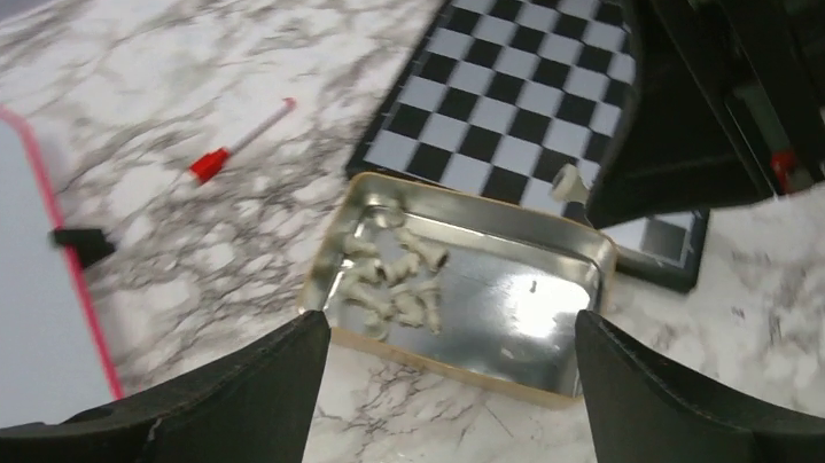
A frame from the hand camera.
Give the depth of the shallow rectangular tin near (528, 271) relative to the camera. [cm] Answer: 37.4 centimeters
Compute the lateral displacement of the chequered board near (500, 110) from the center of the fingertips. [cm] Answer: Right by 3.2 centimeters
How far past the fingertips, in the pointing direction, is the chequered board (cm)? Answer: 28.5 centimeters
